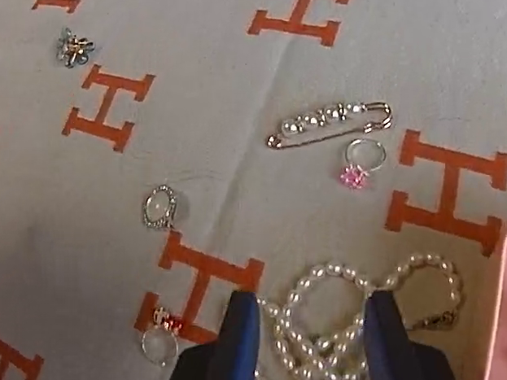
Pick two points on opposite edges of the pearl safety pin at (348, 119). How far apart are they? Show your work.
True span ≈ 5.3 cm
Edge pixels: (271, 134), (391, 111)
Span in the image = √((391 − 271)² + (134 − 111)²) = 122 px
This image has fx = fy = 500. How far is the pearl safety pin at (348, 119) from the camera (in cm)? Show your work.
Depth = focal length × true span / span in the image = 500 × 5.3 / 122 = 21.7 cm
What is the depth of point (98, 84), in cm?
25.0
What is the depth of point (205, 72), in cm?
23.9
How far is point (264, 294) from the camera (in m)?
0.191
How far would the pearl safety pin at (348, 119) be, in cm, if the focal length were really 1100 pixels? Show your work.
Depth = focal length × true span / span in the image = 1100 × 5.3 / 122 = 47.8 cm
